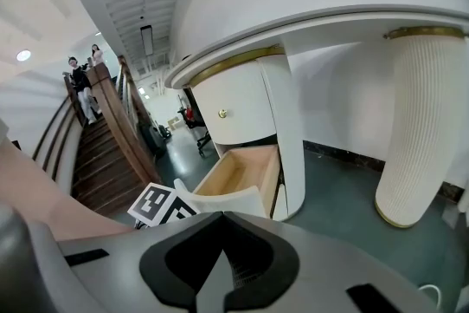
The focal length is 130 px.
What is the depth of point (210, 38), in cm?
133.2
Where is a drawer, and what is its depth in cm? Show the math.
Pixel: (237, 90)
Endpoints: (223, 71), (247, 141)
Apparent size = √((247 - 223)² + (141 - 71)²) = 74 px
Physical size ≈ 20.8 cm
Depth = focal length · physical size / apparent size = 130 · 20.8 / 74 = 36.5 cm
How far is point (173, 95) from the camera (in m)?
4.013
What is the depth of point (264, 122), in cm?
36.2
